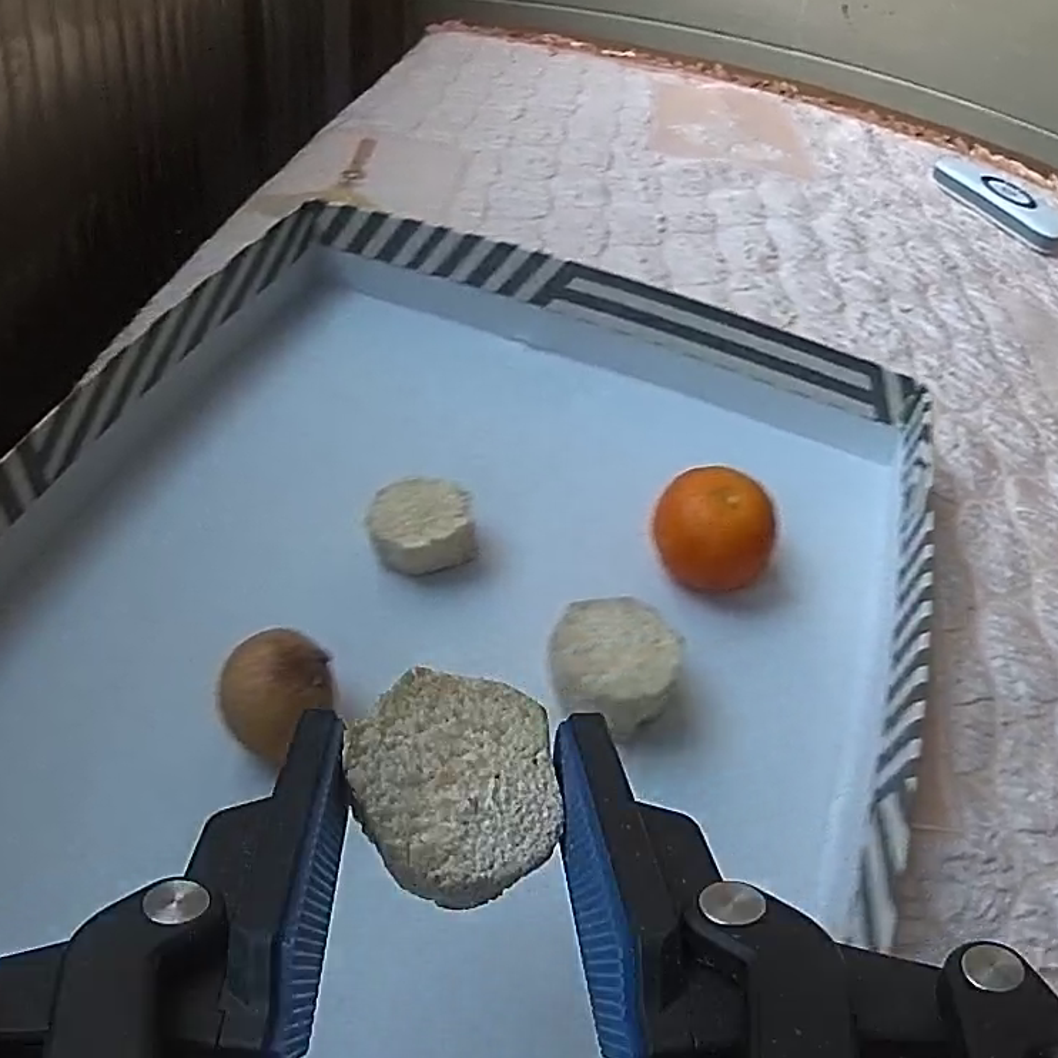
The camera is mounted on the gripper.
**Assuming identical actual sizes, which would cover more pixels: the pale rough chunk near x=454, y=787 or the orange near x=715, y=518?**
the pale rough chunk

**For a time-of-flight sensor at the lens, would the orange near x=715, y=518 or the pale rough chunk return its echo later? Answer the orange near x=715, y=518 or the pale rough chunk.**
the orange

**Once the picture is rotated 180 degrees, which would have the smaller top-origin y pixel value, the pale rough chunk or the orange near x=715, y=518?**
the pale rough chunk

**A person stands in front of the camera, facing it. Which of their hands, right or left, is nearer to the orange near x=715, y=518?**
left

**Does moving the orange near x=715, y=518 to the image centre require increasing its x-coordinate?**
no

